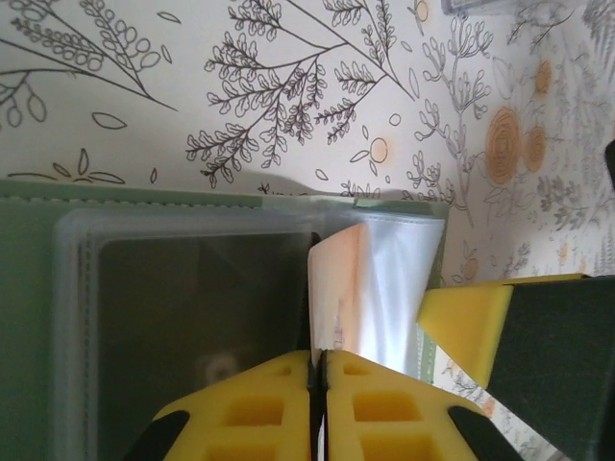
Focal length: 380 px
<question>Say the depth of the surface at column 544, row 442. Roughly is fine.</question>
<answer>32cm</answer>
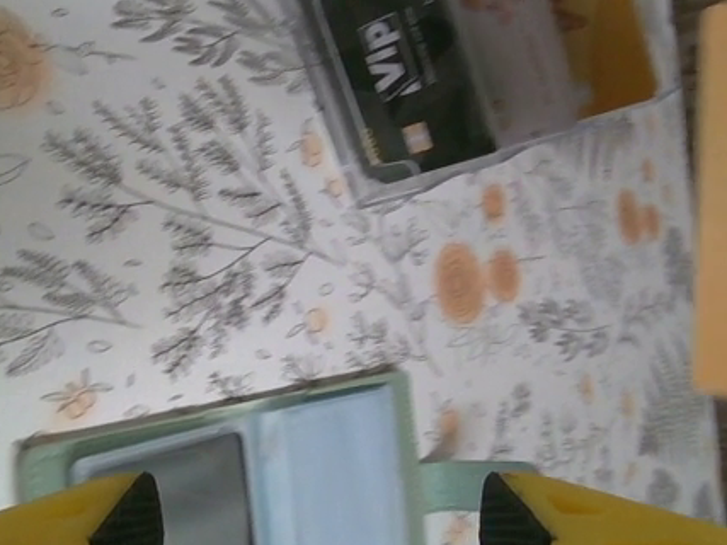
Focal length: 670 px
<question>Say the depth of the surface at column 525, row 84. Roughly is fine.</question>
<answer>26cm</answer>
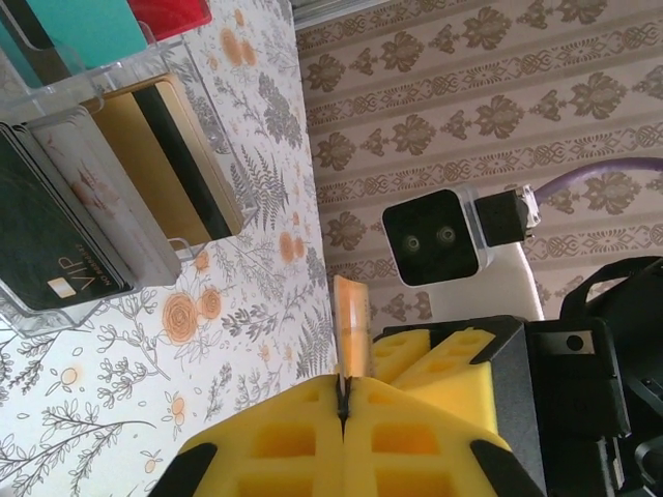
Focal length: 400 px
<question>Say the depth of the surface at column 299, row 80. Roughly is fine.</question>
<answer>64cm</answer>
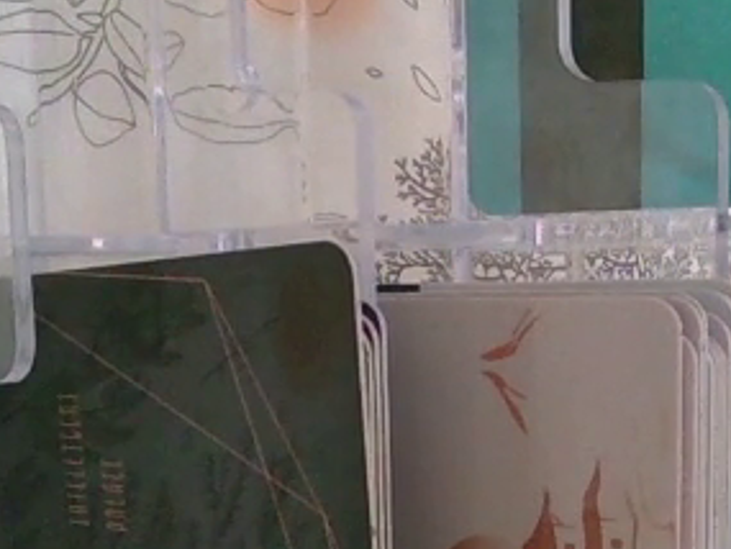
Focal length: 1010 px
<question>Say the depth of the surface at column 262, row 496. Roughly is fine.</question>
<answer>8cm</answer>
